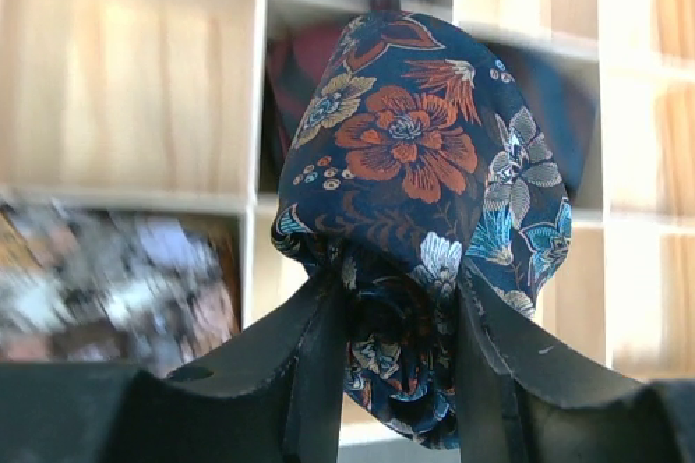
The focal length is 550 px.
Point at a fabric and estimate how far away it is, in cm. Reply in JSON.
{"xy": [420, 172], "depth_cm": 12.2}
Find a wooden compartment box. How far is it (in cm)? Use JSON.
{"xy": [131, 0], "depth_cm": 27.1}
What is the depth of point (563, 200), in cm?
15.5
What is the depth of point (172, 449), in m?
0.044
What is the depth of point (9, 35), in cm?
24.4
